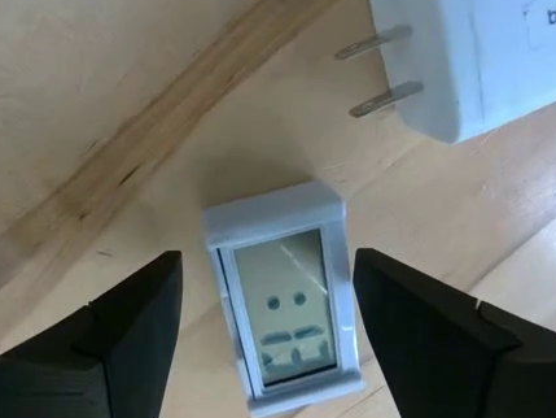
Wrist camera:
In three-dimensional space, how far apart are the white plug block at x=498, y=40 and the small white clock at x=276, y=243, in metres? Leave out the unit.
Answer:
0.061
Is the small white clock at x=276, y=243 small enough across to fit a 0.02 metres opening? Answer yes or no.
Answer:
No
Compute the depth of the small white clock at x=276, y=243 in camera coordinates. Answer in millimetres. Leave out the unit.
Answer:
101
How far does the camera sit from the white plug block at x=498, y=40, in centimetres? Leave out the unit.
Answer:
8.1
